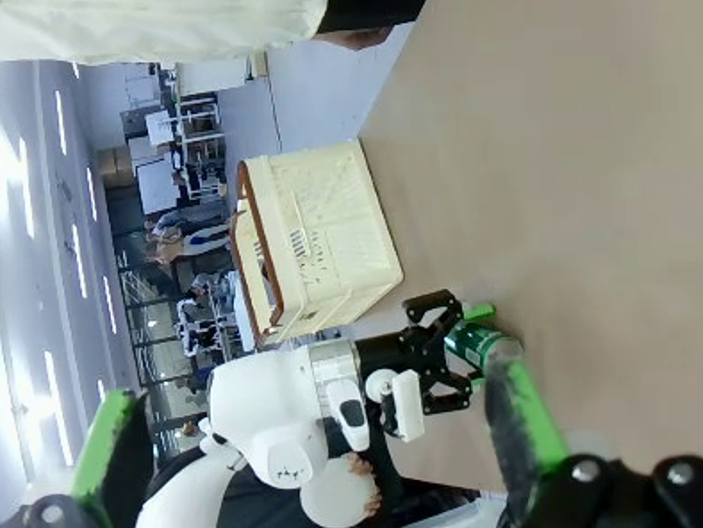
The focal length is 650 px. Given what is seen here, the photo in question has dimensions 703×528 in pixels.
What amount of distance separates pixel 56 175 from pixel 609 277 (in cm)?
486.2

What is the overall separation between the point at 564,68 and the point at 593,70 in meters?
0.037

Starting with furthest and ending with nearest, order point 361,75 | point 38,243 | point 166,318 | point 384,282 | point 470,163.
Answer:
1. point 166,318
2. point 38,243
3. point 361,75
4. point 384,282
5. point 470,163

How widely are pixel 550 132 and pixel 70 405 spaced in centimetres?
455.0

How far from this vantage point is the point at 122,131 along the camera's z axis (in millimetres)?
4890

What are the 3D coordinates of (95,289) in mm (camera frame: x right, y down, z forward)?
(-2003, 224, 4744)

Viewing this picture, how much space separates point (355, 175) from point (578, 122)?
54.8cm

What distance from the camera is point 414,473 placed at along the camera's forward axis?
3.861 ft

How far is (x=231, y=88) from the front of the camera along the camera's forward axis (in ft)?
16.832

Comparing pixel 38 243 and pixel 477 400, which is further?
pixel 38 243

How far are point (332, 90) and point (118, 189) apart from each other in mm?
2376

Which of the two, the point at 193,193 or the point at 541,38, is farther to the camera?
the point at 193,193

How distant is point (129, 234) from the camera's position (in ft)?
16.009

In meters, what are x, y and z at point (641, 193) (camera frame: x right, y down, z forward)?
(0.229, -0.052, 0.468)

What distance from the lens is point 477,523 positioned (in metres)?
1.113

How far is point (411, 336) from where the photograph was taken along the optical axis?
0.722 m

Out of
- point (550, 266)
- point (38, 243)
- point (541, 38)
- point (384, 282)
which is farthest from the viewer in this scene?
point (38, 243)

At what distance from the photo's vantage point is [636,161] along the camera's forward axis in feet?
1.521

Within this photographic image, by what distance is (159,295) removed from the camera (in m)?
4.926

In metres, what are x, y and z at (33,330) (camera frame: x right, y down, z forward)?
(-2.288, 0.515, 4.214)

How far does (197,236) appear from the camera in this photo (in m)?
5.031

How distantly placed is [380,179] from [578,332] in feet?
1.616

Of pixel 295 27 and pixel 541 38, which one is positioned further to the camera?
pixel 295 27
